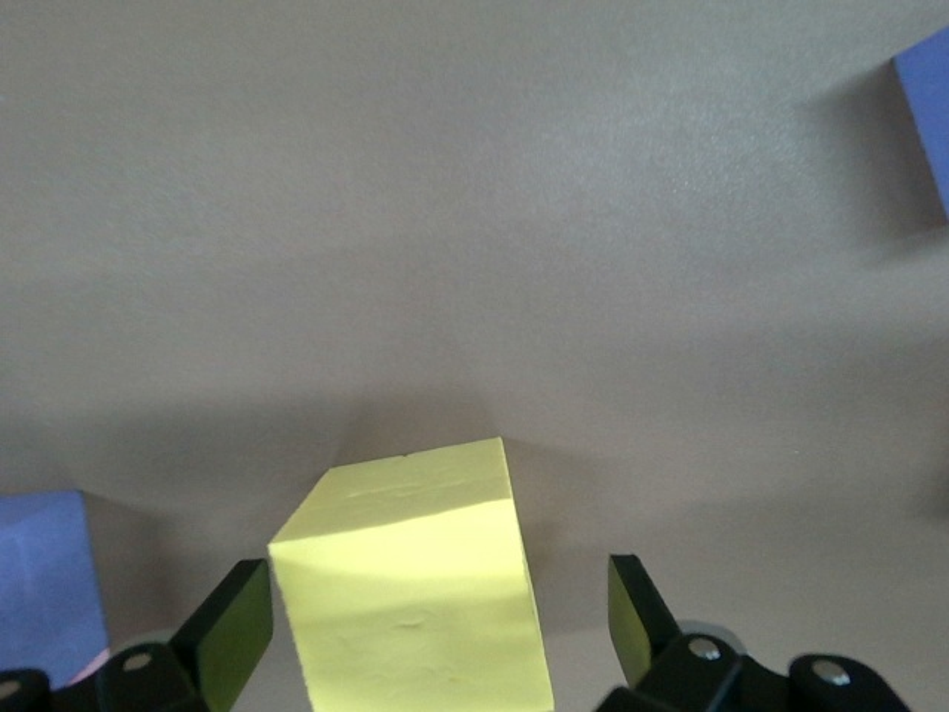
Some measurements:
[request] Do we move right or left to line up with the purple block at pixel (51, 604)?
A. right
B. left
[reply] B. left
